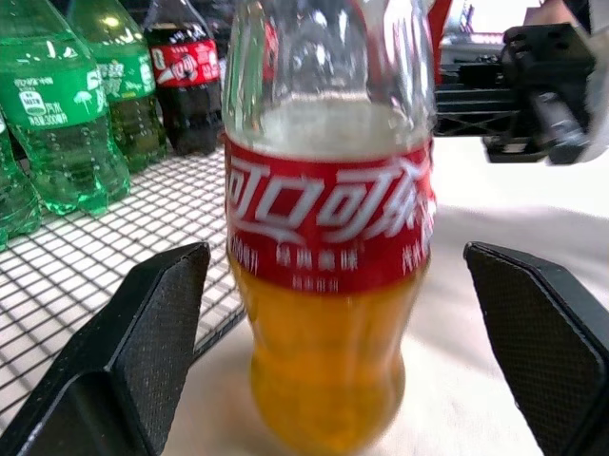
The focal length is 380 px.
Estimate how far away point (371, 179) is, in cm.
8.0
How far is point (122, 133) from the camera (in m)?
0.311
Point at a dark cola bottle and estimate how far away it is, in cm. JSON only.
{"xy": [178, 35], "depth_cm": 31.3}
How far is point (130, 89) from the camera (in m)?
0.296
